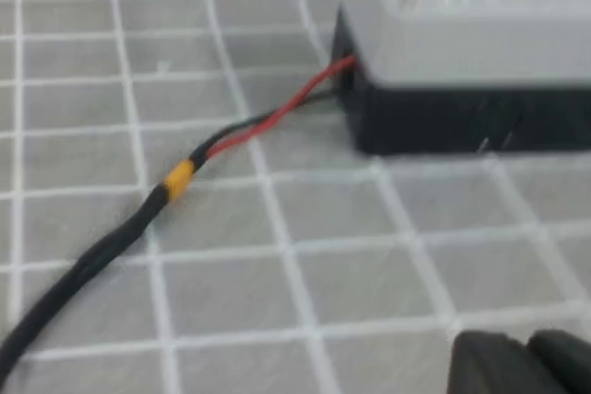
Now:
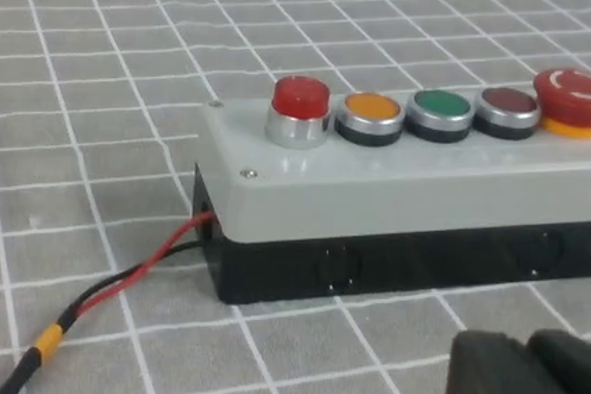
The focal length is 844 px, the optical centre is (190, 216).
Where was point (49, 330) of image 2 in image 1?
[178, 168]
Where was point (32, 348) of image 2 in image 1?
[161, 185]
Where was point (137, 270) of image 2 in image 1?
[271, 116]
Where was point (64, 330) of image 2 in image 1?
[194, 169]
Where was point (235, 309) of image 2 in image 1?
[376, 160]
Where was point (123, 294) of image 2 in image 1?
[256, 139]
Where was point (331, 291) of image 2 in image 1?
[485, 145]
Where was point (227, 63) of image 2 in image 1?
out of view
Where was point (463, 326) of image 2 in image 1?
out of view
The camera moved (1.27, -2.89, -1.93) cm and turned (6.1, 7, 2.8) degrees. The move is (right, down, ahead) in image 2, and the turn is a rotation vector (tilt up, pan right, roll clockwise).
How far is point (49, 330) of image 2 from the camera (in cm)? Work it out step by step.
Same point in image 1: (178, 168)
Lens distortion: small
Without the rotation = (178, 168) rotated by (-6.1, -7, -2.8) degrees = (74, 261)
Shift in y = 261 - 330 = -69 px
Pixels from centre = 261 - 216 = 45 px
Depth = (focal length * move down - pixels from centre * move ahead) / shift = (844 * (-2.89) - 45 * (-1.93)) / (-69) = (-2439.16 - (-86.85)) / (-69) = -2352.31 / (-69) = 34.1 cm
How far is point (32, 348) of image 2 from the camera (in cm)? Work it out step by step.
Same point in image 1: (161, 185)
Lens distortion: small
Without the rotation = (161, 185) rotated by (-6.1, -7, -2.8) degrees = (57, 279)
Shift in y = 279 - 348 = -69 px
Pixels from centre = 279 - 216 = 63 px
Depth = (focal length * move down - pixels from centre * move ahead) / shift = (844 * (-2.89) - 63 * (-1.93)) / (-69) = (-2439.16 - (-121.59)) / (-69) = -2317.57 / (-69) = 33.6 cm
